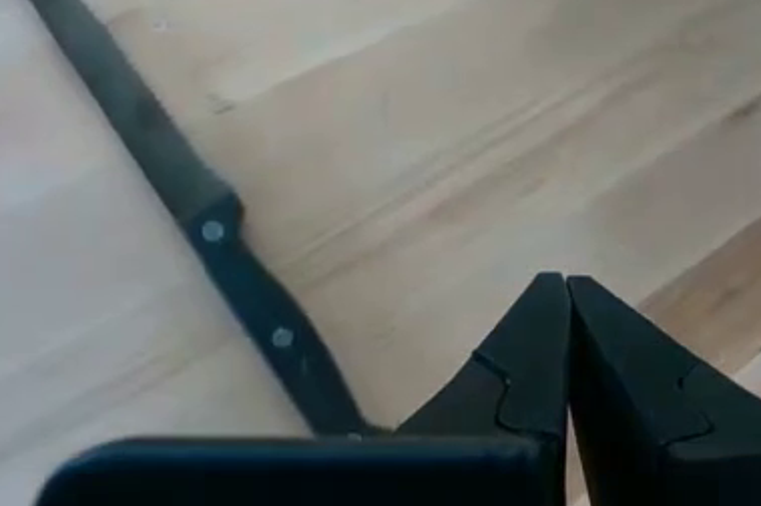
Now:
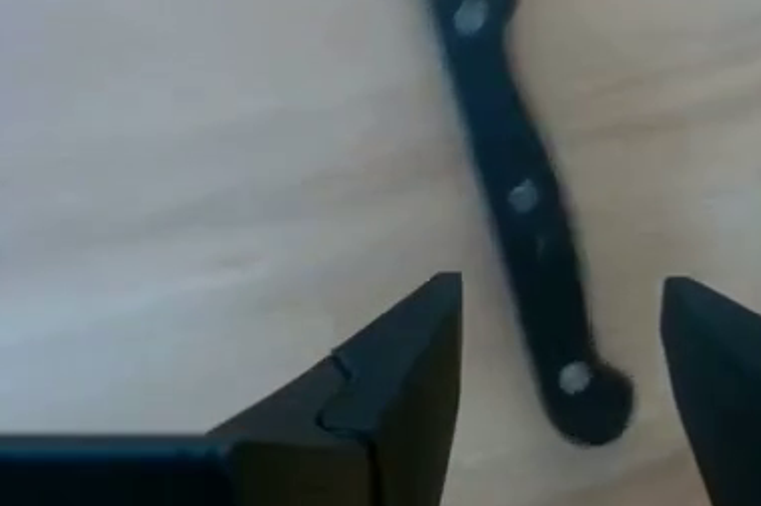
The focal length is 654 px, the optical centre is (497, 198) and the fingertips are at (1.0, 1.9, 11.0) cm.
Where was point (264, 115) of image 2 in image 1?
[71, 340]
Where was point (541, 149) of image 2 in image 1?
[291, 301]
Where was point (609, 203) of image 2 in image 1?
[343, 321]
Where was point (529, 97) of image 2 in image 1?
[271, 271]
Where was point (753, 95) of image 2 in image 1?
[418, 222]
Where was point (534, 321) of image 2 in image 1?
[315, 420]
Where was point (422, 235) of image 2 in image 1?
[218, 389]
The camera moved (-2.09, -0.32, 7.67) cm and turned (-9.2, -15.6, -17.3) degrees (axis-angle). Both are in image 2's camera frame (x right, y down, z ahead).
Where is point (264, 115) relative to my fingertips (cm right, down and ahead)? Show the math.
In image 1: (71, 340)
Lens distortion: small, but the shift is too small to rely on once the turn is undone
Depth ~ 14.3 cm
Right of the camera = (x - centre x) * depth / focal length = (264 - 497) * 14.3 / 654 = -5.1 cm
Down from the camera = (y - centre y) * depth / focal length = (115 - 198) * 14.3 / 654 = -1.8 cm
Offset = (right, down, depth) - fingertips = (-5.1, -1.8, 14.3) - (1.0, 1.9, 11.0) = (-6.1, -3.7, 3.3) cm
Is that point where the fingertips would close? no
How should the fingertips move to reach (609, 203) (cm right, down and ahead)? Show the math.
In image 1: (343, 321)
Lens distortion: small
Corrected for the turn = (343, 321) rotated by (9.2, 15.6, 17.3) degrees = (510, 191)
Disparity in x = 510 - 609 = -99 px
Pixels from centre = 510 - 497 = 13 px
Depth = (focal length * move right - pixels from centre * move ahead) / disparity = (654 * (-2.09) - 13 * 7.67) / (-99) = (-1366.86 - 99.71) / (-99) = -1466.57 / (-99) = 14.8 cm
Right of the camera = (x - centre x) * depth / focal length = (609 - 497) * 14.8 / 654 = 2.5 cm
Down from the camera = (y - centre y) * depth / focal length = (203 - 198) * 14.8 / 654 = 0.1 cm
Offset = (right, down, depth) - fingertips = (2.5, 0.1, 14.8) - (1.0, 1.9, 11.0) = (1.5, -1.8, 3.8) cm
Is that point where the fingertips would close? no
